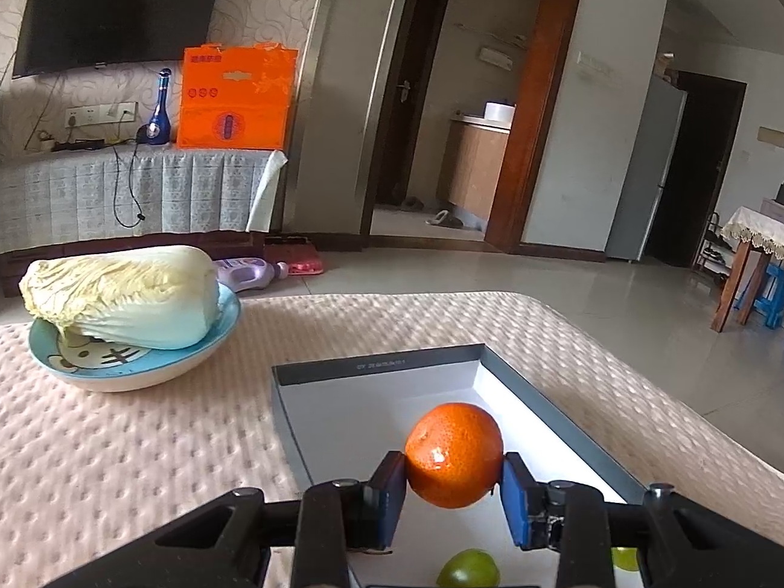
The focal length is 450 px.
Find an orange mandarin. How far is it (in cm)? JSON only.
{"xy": [454, 454], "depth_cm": 13.8}
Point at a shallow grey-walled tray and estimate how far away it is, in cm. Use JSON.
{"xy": [571, 431], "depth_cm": 29.0}
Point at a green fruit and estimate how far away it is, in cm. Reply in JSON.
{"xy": [469, 569], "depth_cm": 19.5}
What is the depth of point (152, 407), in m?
0.271
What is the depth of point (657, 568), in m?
0.075
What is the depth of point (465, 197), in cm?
318.7
